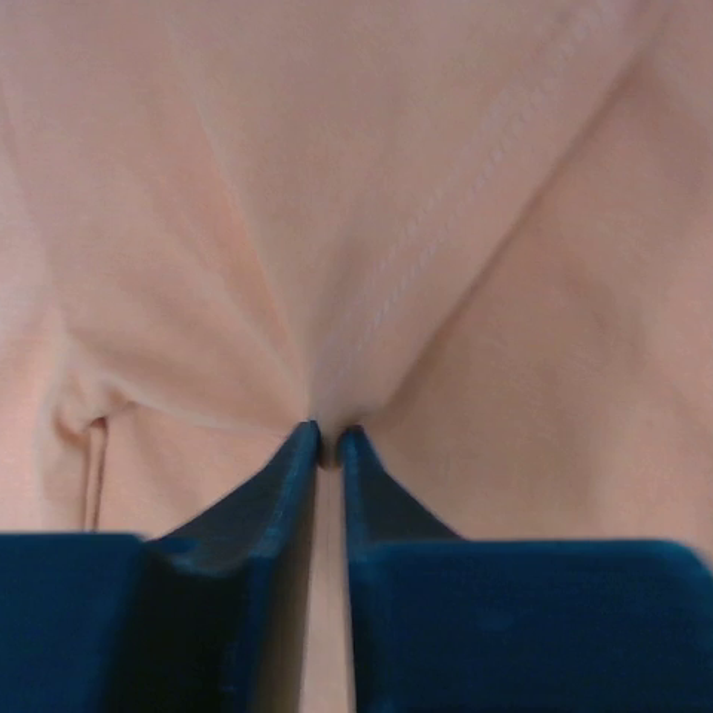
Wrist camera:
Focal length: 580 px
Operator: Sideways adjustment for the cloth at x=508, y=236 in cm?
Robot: right: 4.5
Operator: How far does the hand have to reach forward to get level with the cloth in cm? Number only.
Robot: 3.7
